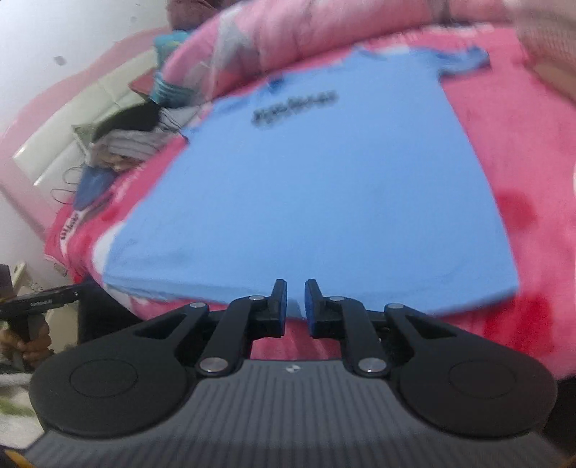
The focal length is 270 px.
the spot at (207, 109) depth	78 centimetres
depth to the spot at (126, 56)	117 centimetres
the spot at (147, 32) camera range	127 centimetres
